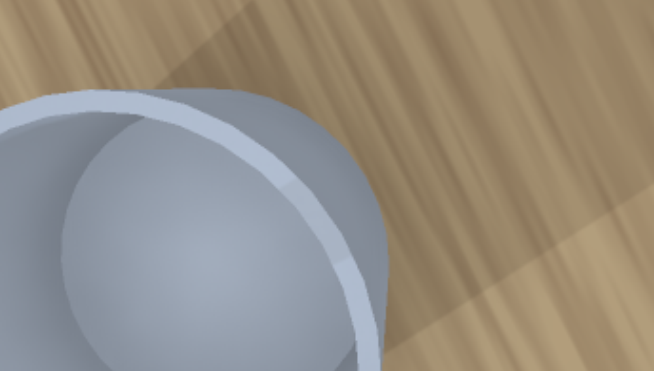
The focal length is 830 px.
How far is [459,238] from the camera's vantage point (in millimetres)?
191

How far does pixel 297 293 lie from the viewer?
0.628 feet

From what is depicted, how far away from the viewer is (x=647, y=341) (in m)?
0.190

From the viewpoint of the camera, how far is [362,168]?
19.1 centimetres

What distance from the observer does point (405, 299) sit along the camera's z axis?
0.194m

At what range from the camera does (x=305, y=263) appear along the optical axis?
190mm

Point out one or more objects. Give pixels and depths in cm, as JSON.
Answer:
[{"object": "mug", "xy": [130, 331], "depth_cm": 19.6}]

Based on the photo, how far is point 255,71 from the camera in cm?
19.1
